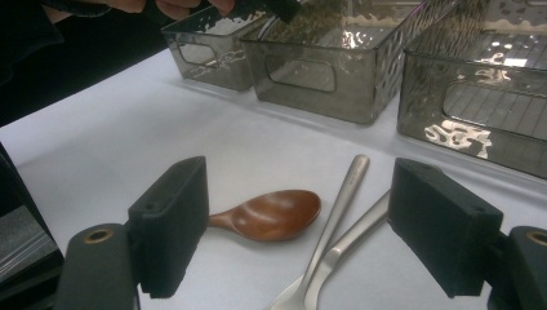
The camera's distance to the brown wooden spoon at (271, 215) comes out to 7.7 inches.
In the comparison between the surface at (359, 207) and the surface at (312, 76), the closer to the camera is the surface at (359, 207).
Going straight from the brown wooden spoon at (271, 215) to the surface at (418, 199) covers 4.8 inches.
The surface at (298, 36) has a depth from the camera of 15.4 inches.
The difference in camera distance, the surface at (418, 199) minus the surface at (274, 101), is -9.8 inches.
